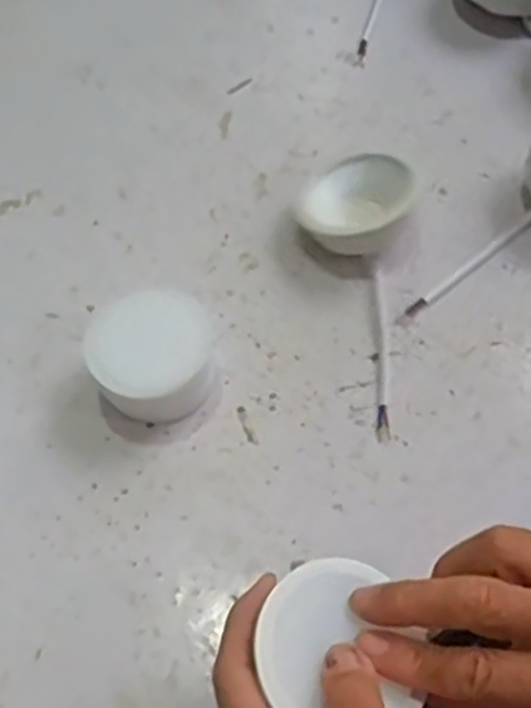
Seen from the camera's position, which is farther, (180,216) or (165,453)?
(180,216)

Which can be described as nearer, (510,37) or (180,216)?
(180,216)

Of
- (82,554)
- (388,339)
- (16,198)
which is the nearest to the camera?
(82,554)

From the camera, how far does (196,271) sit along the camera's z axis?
0.51m

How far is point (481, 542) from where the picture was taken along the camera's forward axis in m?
0.32

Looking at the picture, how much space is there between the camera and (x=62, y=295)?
1.633ft

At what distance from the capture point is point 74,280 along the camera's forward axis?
50.1 cm

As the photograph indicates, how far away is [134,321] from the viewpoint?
431 millimetres

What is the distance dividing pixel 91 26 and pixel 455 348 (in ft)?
1.10

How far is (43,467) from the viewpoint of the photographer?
0.45m

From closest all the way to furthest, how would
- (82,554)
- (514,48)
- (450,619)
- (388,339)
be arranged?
(450,619) → (82,554) → (388,339) → (514,48)

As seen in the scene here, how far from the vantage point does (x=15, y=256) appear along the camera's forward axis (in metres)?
0.52

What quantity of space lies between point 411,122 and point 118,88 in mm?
189

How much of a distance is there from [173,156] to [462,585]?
1.121ft

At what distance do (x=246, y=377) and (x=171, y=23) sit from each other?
27.4 centimetres

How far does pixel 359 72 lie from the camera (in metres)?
0.58

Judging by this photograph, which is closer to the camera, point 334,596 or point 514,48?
point 334,596

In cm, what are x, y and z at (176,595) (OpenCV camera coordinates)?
(-4.3, 11.8, 41.2)

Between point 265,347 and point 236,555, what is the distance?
120 millimetres

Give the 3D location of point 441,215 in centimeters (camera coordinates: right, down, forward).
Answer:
(10.3, -8.0, 51.7)

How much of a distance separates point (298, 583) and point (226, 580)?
89 mm

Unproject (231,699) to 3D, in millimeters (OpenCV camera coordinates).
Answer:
(-12, 127, 306)

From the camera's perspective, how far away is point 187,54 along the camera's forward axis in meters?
0.59
